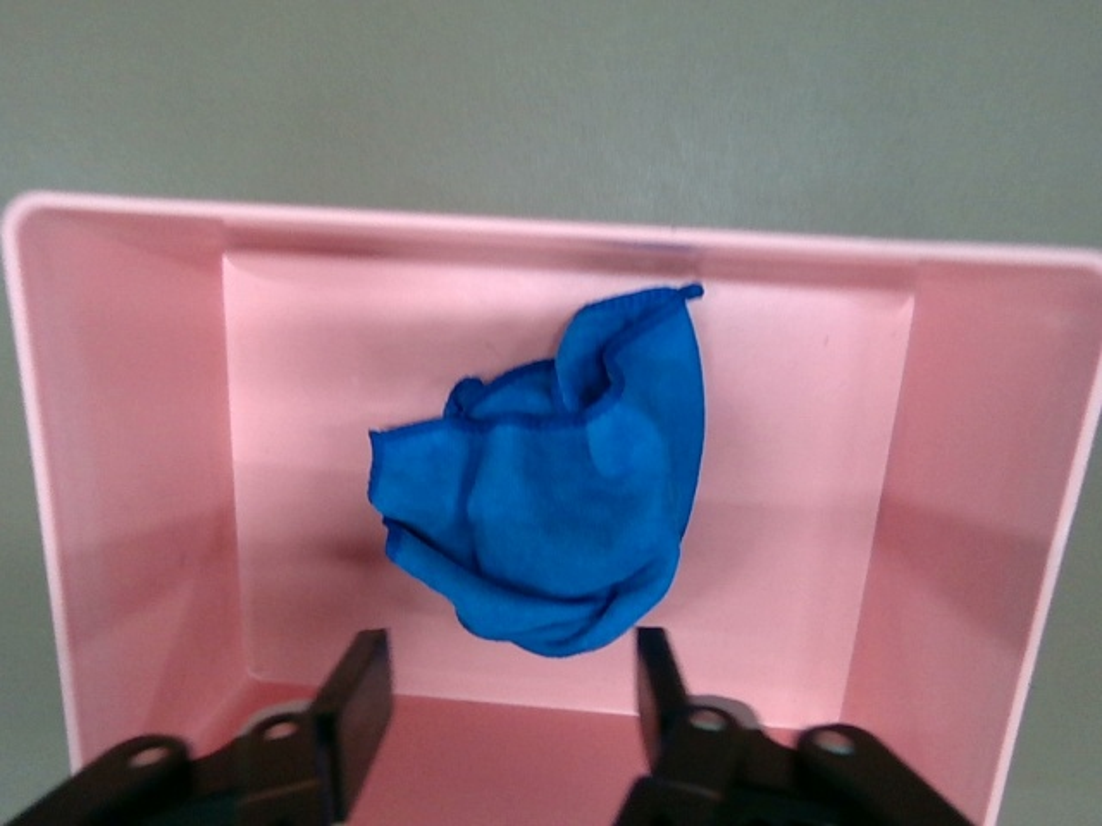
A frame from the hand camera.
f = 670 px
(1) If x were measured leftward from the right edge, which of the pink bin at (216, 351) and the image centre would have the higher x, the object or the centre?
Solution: the object
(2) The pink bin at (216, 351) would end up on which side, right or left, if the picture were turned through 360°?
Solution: left
